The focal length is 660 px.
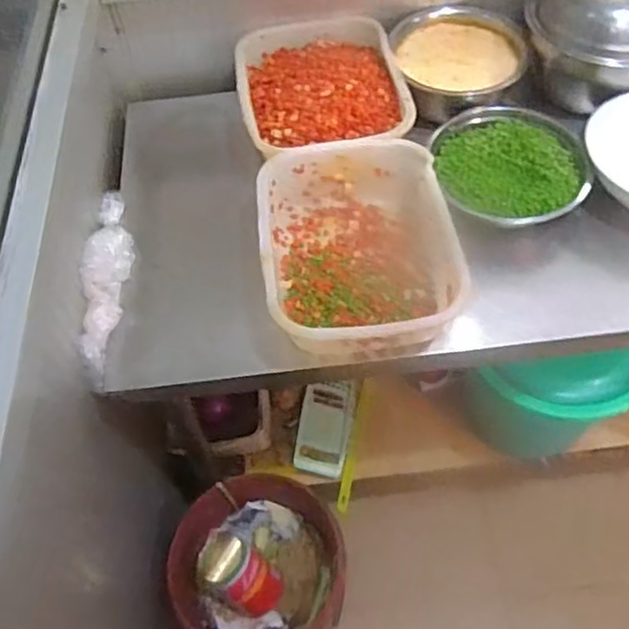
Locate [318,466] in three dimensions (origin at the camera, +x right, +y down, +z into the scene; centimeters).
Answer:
(0.8, 31.3, 135.8)

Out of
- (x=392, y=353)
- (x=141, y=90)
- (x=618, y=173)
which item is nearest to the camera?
(x=392, y=353)

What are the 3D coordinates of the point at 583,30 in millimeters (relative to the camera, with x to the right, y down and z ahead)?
(421, -445, 1037)

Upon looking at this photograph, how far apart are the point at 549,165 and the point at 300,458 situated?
2.439 feet

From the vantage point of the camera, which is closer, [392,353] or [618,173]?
[392,353]

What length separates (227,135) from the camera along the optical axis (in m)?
1.09

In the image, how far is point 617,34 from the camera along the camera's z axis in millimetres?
1031

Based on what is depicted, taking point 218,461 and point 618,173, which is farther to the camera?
point 218,461

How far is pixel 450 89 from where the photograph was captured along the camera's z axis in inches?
43.11

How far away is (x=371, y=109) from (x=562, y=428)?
31.23 inches

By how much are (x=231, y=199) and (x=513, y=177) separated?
43.5 centimetres

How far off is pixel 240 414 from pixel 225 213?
585 mm

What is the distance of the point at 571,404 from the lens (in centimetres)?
117.5

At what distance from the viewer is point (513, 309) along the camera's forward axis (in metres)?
0.93

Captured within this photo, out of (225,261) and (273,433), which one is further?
(273,433)

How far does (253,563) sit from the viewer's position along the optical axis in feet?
4.06

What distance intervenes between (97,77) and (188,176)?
28.2cm

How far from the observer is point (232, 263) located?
1019 mm

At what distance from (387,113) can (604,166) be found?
343 mm

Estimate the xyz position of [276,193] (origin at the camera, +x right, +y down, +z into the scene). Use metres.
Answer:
(-0.057, -0.183, 0.996)

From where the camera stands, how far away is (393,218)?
3.312ft

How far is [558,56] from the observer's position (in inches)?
42.50

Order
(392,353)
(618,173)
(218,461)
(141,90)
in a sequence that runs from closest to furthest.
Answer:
1. (392,353)
2. (618,173)
3. (141,90)
4. (218,461)
